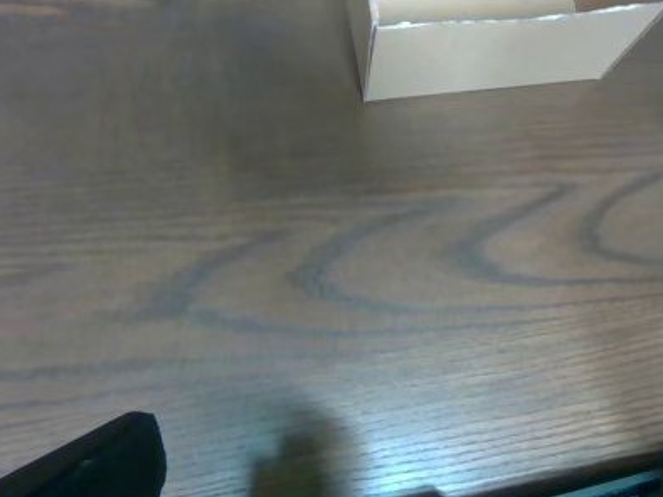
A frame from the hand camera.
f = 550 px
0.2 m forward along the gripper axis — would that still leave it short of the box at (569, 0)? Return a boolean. True
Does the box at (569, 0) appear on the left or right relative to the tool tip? Right.
